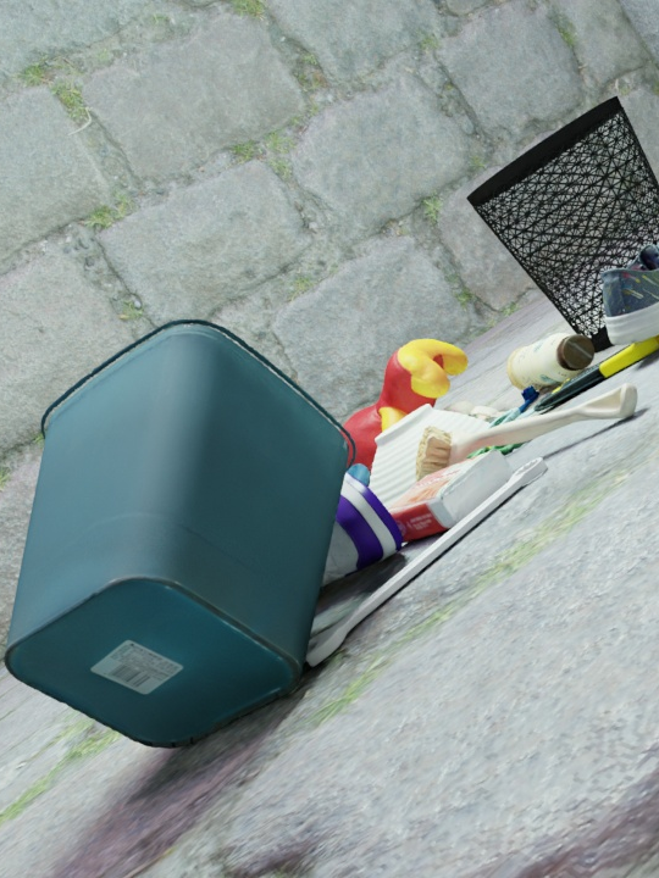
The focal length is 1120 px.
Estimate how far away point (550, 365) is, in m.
1.283
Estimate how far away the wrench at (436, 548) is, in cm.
84.8
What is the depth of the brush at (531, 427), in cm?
97.9
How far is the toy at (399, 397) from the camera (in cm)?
141.4
